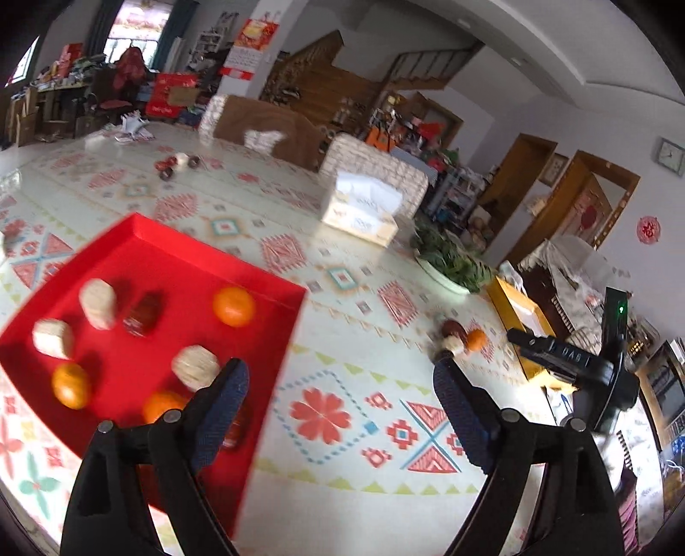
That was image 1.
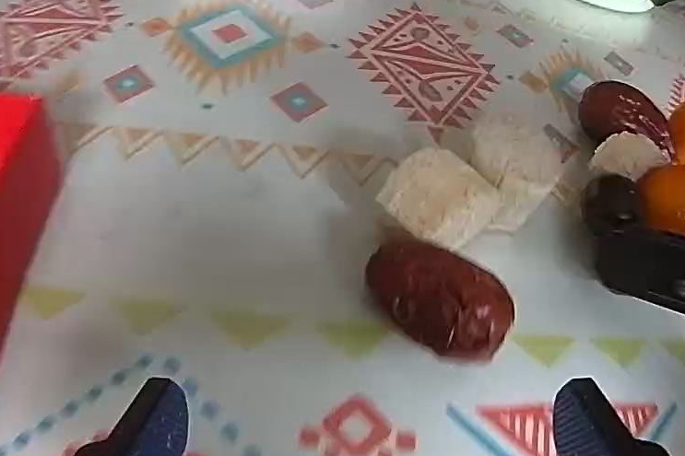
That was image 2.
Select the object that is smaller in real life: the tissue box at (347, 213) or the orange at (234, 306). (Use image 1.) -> the orange
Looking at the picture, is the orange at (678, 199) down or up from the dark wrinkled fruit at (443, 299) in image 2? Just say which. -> up
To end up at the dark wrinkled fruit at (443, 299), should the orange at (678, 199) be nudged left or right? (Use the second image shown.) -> left
